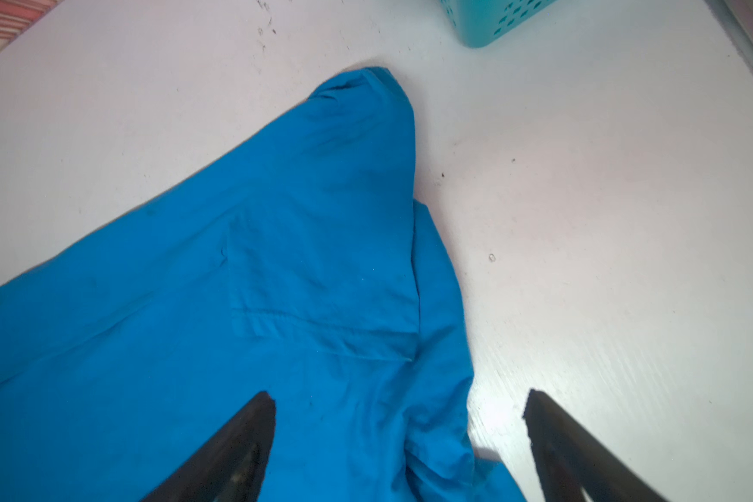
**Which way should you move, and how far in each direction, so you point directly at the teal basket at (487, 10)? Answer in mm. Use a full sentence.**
Centering the claw on the teal basket at (487, 10) means moving it 59 mm to the right and 127 mm up.

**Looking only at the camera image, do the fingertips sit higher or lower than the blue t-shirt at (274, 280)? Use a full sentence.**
In the camera image, the fingertips appear lower than the blue t-shirt at (274, 280).

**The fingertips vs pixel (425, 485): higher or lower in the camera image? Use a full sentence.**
The fingertips are higher in the camera image.

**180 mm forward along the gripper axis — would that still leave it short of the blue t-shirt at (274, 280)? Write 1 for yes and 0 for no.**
0

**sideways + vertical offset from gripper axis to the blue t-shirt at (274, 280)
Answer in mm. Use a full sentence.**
To line the gripper up with the blue t-shirt at (274, 280) in its own frame, it should move 100 mm to the left and 47 mm down.

